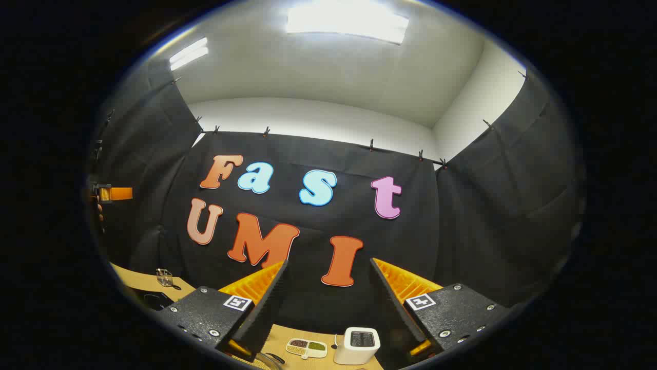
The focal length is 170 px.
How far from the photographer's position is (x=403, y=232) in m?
0.781

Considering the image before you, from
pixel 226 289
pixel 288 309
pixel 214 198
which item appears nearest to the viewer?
pixel 226 289

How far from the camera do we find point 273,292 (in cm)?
8.9

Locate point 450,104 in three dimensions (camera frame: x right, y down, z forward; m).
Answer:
(1.828, -1.458, 1.657)

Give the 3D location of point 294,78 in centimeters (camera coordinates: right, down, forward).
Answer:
(-52.6, -185.4, 187.9)

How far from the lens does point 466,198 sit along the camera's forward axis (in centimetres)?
73.0

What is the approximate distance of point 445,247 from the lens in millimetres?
709

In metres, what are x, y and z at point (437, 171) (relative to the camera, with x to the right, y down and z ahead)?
(0.822, -0.150, 1.072)

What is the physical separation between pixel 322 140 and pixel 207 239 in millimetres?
1042

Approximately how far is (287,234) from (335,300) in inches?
17.79

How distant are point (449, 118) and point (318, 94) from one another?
205.4cm

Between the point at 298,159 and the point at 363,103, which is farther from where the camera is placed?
the point at 363,103

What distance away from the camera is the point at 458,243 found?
2.132 feet

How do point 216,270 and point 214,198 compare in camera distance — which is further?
point 214,198

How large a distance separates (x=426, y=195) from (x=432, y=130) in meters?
2.164

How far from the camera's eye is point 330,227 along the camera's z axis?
2.586 ft

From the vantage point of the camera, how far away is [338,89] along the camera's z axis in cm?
203.2

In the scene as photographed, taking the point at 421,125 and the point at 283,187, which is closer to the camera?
the point at 283,187

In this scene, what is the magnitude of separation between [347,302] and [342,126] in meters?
2.151

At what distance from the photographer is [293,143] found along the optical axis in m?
1.073

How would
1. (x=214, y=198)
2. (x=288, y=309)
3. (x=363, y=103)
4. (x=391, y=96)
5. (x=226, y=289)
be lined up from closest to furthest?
(x=226, y=289), (x=288, y=309), (x=214, y=198), (x=391, y=96), (x=363, y=103)

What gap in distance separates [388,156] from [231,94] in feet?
9.991

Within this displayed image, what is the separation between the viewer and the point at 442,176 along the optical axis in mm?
1004
